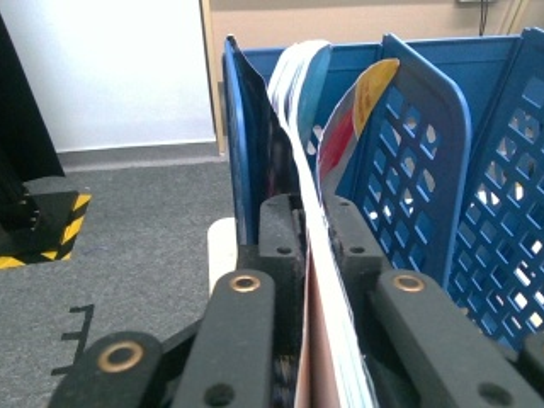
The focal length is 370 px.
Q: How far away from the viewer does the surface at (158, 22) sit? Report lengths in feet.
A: 4.2ft
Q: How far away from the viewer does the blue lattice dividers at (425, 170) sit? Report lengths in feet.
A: 0.6ft
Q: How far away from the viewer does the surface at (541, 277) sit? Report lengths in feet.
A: 0.7ft
